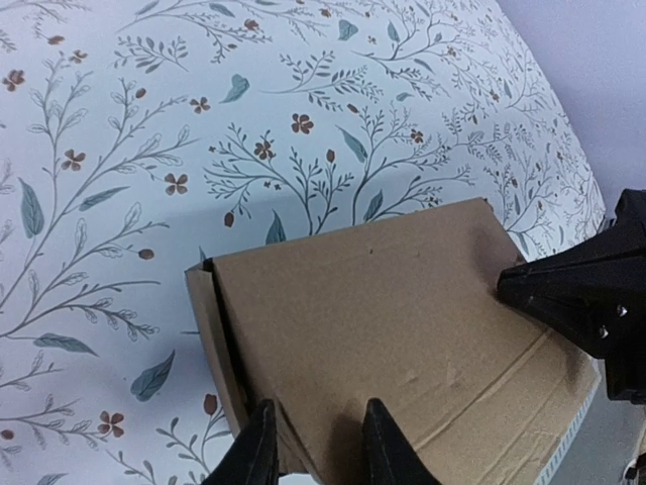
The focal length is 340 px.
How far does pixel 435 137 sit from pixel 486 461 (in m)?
0.253

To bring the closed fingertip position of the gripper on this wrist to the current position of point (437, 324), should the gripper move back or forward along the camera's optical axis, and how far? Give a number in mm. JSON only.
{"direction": "forward", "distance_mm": 38}

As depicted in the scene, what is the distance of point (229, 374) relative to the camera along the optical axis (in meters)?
0.116

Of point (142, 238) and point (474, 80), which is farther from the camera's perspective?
point (474, 80)

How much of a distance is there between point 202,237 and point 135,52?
134 millimetres

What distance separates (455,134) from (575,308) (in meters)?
0.202

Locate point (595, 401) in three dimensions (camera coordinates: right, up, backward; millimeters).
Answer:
(384, -229, -336)

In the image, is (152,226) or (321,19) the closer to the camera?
(152,226)

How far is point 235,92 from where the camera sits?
8.11 inches

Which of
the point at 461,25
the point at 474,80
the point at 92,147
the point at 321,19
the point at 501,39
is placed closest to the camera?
the point at 92,147

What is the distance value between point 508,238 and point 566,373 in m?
0.087

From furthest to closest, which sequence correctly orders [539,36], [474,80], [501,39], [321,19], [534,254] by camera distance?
[539,36], [501,39], [474,80], [534,254], [321,19]

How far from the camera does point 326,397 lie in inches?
3.84

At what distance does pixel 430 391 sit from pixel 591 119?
25.80 inches

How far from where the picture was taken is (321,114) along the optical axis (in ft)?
0.760

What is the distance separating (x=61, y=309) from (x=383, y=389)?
154 mm

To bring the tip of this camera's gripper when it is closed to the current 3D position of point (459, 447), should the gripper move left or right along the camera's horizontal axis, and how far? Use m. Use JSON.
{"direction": "right", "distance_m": 0.049}

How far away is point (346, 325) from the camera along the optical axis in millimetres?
117

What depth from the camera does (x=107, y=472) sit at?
12.5cm

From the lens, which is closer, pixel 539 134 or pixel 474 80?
pixel 474 80

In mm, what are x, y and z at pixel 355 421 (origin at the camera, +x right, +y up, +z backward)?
(11, -57, -95)

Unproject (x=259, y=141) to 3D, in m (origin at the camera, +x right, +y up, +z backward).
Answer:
(-0.037, 0.059, -0.206)

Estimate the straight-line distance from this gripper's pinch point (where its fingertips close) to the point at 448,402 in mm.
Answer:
50

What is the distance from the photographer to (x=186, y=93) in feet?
0.626

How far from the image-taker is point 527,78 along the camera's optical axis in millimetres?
434

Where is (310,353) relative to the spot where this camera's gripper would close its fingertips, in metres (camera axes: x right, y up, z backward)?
(-0.003, 0.016, -0.014)

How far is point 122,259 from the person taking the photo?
0.514ft
